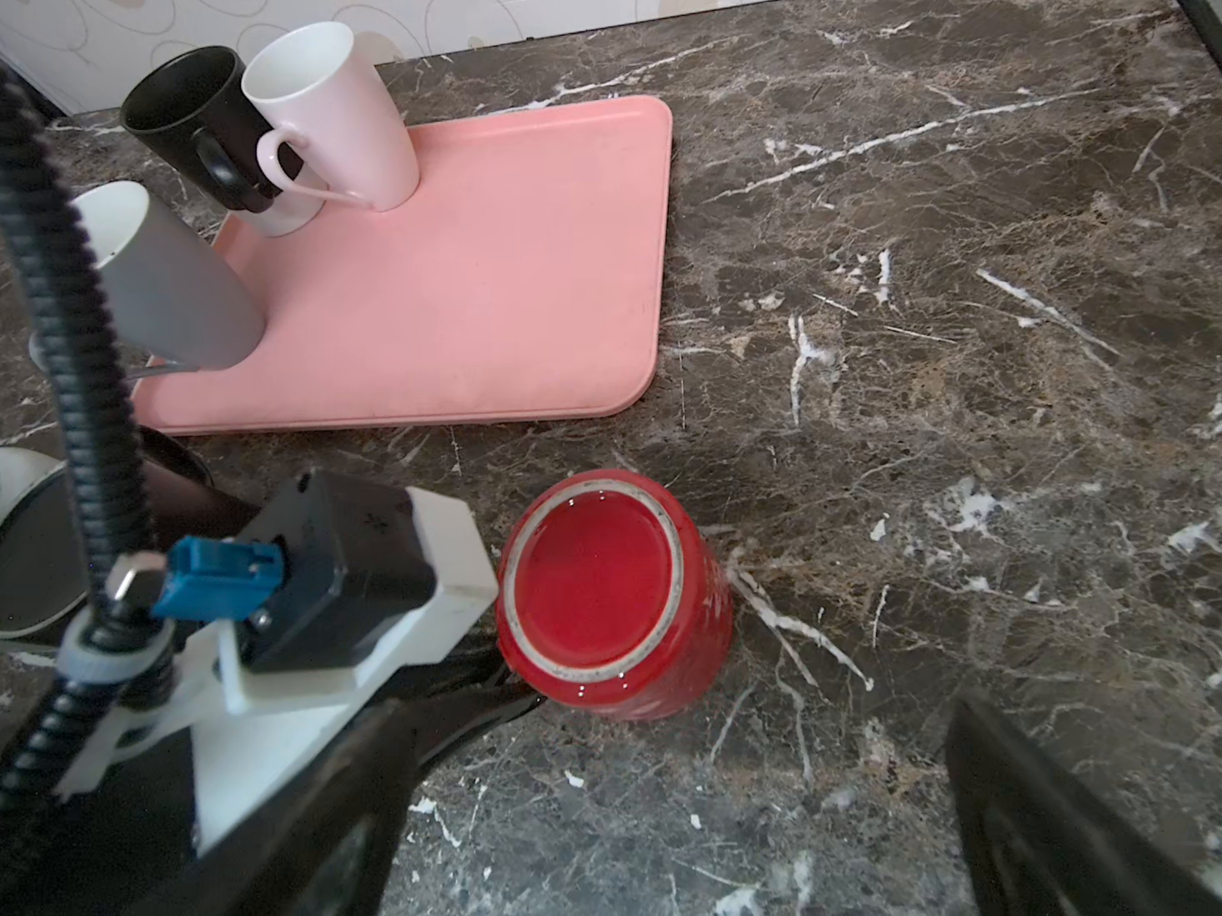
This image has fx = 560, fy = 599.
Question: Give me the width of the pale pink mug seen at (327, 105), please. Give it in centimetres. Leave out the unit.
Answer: 9.7

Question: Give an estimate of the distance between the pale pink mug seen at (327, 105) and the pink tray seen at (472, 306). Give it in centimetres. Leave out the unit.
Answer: 15.1

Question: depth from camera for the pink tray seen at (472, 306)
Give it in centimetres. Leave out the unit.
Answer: 39.1

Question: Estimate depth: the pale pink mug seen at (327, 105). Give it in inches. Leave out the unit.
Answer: 14.6

